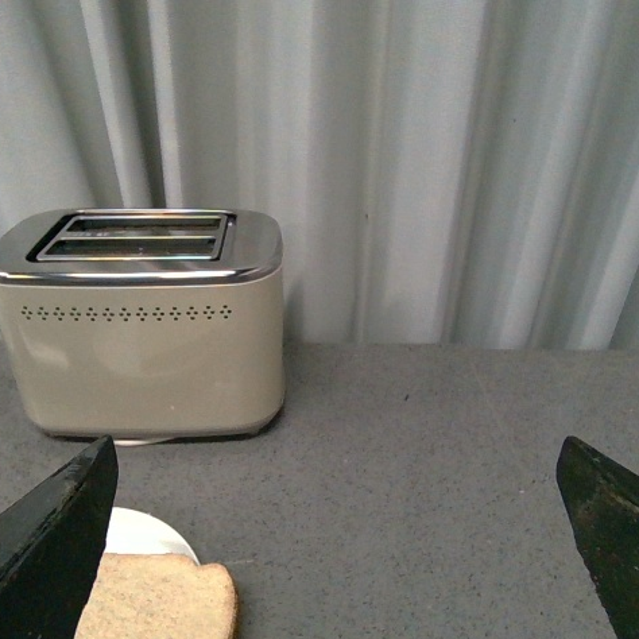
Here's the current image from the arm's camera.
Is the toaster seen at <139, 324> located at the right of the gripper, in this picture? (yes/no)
No
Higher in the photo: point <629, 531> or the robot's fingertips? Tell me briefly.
In the photo, the robot's fingertips appear higher than point <629, 531>.
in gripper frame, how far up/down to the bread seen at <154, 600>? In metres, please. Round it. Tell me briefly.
Move 0.26 metres down.
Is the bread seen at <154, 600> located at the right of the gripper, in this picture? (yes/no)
No
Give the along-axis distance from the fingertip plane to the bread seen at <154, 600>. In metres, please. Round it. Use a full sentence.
Along the gripper's pointing direction, the bread seen at <154, 600> lies ahead of the fingertips by 0.14 metres.
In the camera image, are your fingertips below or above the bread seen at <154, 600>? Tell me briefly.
The fingertips appear above the bread seen at <154, 600> in the camera image.
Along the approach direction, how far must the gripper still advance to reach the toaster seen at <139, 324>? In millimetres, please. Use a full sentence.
For the fingertips to be even with the toaster seen at <139, 324>, the arm must advance 303 millimetres.
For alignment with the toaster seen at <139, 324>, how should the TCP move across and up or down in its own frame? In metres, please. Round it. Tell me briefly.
You'd move 0.13 metres left and 0.14 metres down.
